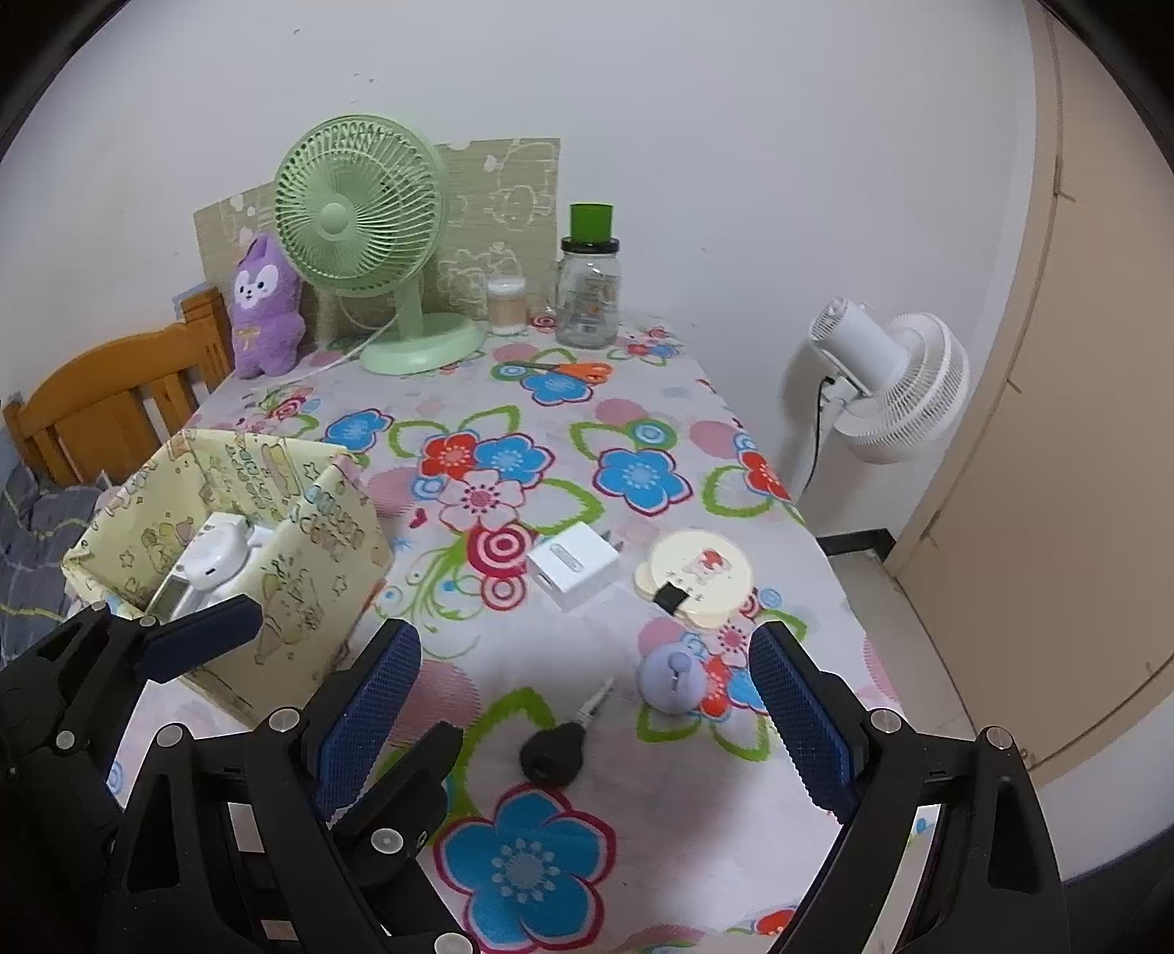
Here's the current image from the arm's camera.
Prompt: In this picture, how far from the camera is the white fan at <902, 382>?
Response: 55.0 cm.

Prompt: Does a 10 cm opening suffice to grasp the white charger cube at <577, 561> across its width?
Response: Yes.

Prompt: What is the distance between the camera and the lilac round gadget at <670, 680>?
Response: 22.9 cm.

